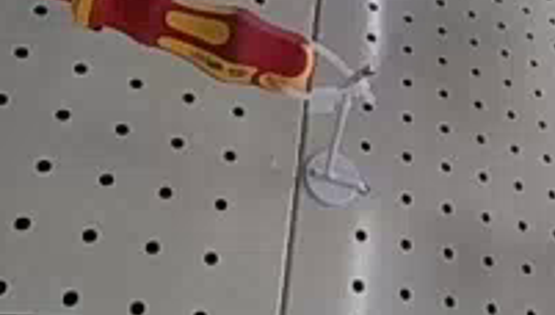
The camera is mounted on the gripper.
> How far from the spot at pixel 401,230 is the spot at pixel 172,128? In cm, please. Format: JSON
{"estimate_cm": 14.4}
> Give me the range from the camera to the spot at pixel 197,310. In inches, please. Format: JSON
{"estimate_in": 11.9}
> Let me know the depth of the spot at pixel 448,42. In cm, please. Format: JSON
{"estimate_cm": 43.6}
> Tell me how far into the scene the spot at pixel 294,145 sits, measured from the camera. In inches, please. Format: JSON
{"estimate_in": 14.1}
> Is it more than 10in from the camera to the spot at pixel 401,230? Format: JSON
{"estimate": true}
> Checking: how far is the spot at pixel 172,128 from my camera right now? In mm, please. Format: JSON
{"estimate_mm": 338}
